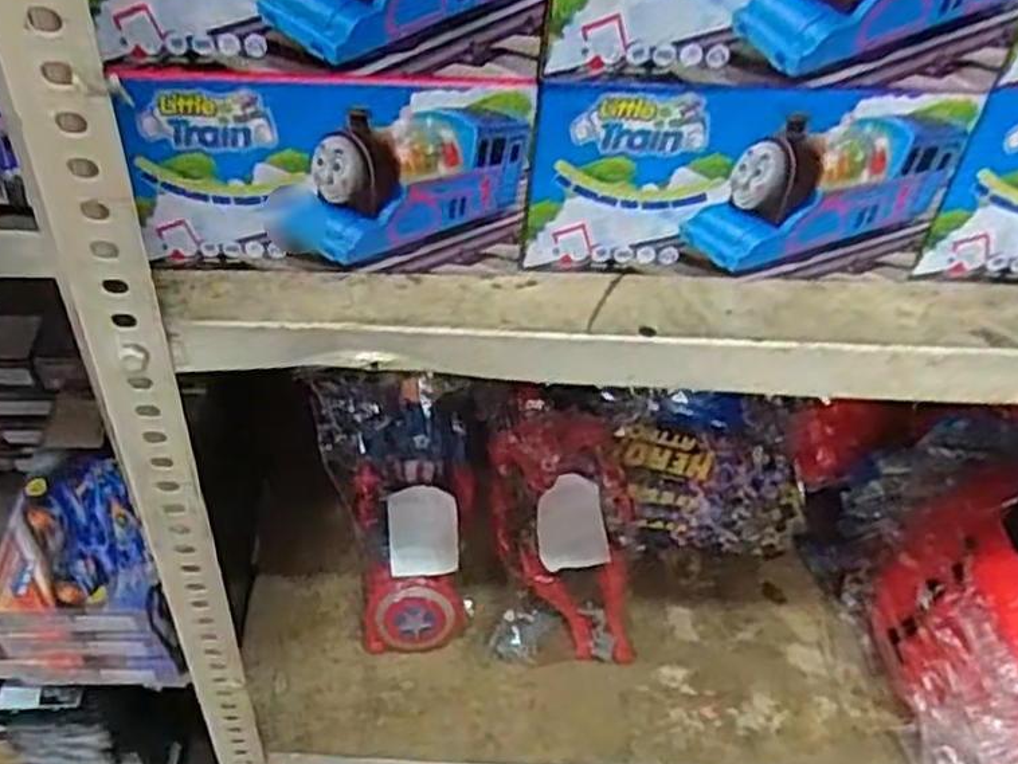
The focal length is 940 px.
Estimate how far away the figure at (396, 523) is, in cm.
75.9
